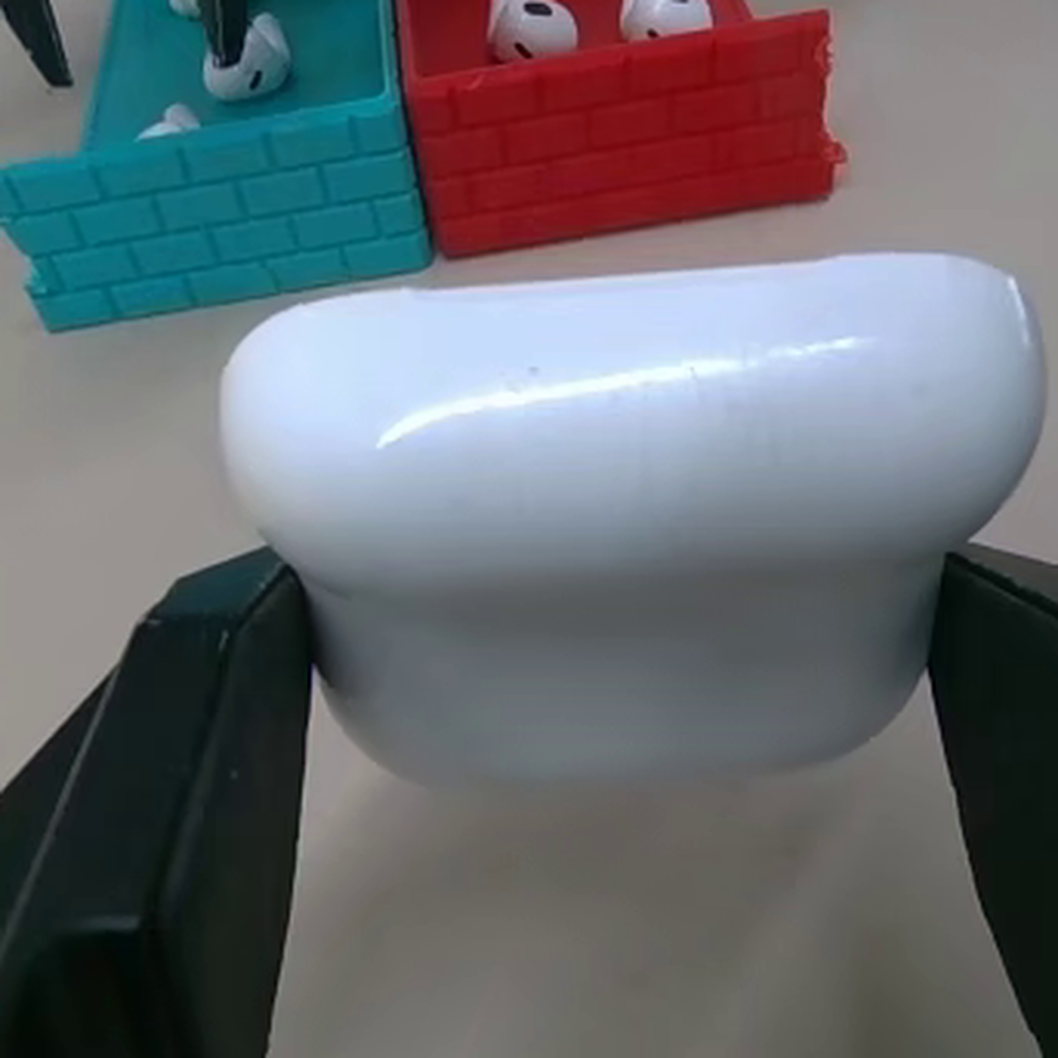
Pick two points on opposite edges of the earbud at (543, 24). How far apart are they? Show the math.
Physical size ≈ 1.7 cm
Edges: (488, 24), (575, 24)
Size in the image = 575 - 488 = 87 px
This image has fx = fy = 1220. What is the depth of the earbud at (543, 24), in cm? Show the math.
Depth = focal length * physical size / size in the image = 1220 * 1.7 / 87 = 23.8 cm
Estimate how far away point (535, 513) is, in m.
0.077
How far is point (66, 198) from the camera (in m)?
0.193
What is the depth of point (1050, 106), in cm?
21.7
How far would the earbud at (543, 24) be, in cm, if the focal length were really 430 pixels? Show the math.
Depth = focal length * physical size / size in the image = 430 * 1.7 / 87 = 8.4 cm
